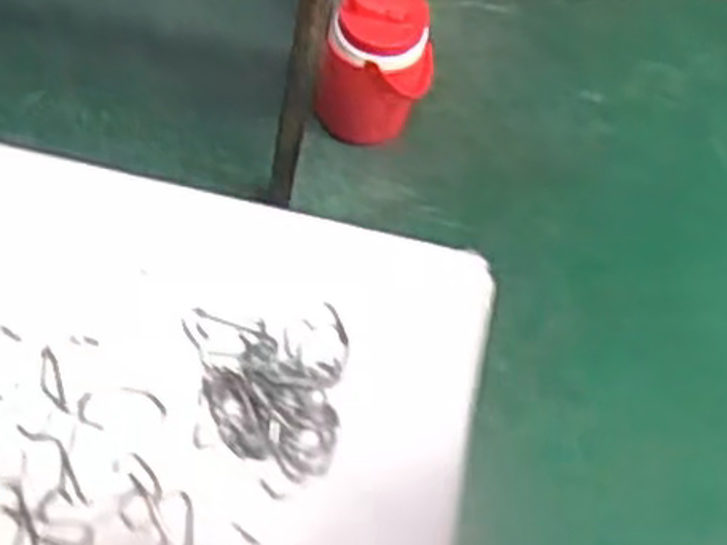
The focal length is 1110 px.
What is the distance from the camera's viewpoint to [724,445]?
1.372 m

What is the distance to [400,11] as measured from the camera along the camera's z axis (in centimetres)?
137.2

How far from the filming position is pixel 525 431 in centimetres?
133.0

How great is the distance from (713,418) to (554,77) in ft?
1.735

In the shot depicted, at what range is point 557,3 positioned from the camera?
1701 mm

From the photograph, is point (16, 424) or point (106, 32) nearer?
point (16, 424)

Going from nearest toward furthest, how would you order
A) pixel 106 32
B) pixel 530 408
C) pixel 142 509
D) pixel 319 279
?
pixel 142 509 < pixel 319 279 < pixel 530 408 < pixel 106 32

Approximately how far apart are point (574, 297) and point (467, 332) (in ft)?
3.239

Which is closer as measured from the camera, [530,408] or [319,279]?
[319,279]

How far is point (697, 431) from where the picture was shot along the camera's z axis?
137.6 cm

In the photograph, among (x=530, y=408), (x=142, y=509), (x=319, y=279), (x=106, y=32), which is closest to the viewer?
(x=142, y=509)

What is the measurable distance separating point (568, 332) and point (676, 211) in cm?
25.2

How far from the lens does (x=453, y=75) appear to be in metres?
1.604

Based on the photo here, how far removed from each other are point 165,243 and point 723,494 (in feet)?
3.301

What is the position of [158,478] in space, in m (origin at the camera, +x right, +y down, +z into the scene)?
(-0.082, 0.083, 0.437)

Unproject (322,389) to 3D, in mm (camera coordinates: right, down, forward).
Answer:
(-18, 49, 464)

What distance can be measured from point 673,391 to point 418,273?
0.975m

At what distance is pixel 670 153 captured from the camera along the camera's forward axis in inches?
62.33

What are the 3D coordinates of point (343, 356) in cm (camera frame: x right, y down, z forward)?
(-0.9, 3.6, 47.5)

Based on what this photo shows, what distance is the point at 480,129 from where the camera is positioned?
1.566 meters

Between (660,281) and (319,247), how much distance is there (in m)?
1.065

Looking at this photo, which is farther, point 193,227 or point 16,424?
point 193,227

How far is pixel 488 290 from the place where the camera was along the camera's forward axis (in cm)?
50.6
